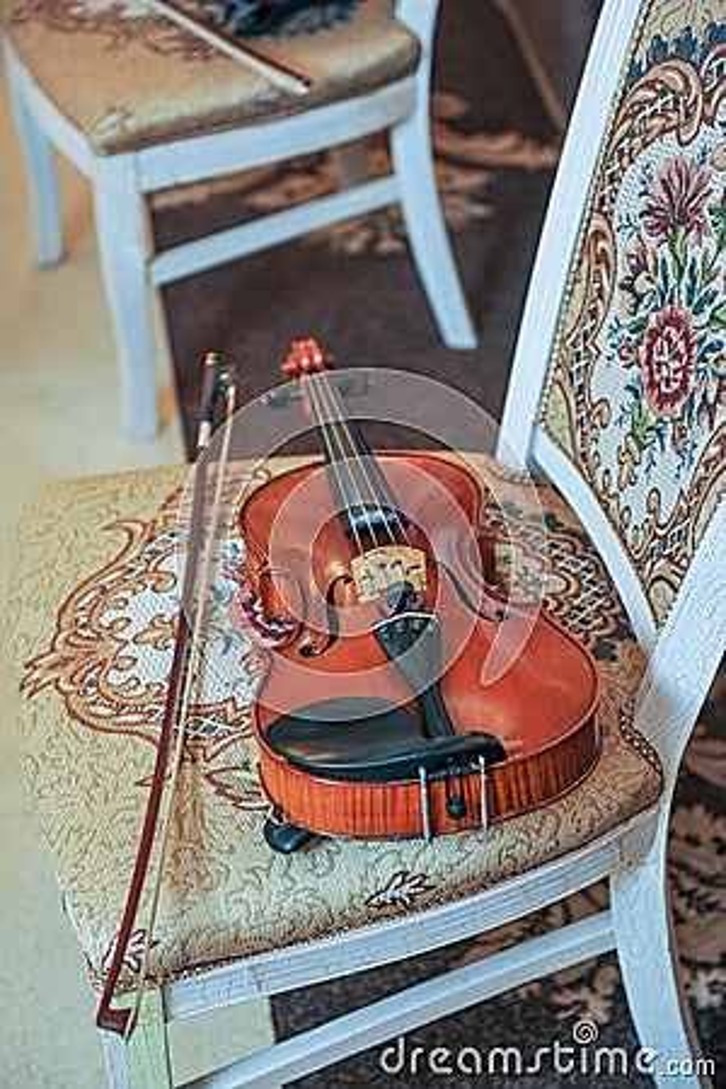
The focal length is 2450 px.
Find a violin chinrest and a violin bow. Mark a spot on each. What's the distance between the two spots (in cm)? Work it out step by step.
Violin chinrest: at (371, 741), depth ≈ 149.1 cm
Violin bow: at (175, 703), depth ≈ 162.9 cm
Difference in the image plane ≈ 13.1 cm
Depth difference = 162.9 - 149.1 = 13.8 cm
Total distance = √(difference in the image plane² + depth difference²) = √(13.1² + 13.8²) = 19.0 cm
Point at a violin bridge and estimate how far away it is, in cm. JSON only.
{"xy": [388, 569], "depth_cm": 161.3}
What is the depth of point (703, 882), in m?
2.056
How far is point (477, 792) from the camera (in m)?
1.496
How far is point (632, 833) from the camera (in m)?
1.675
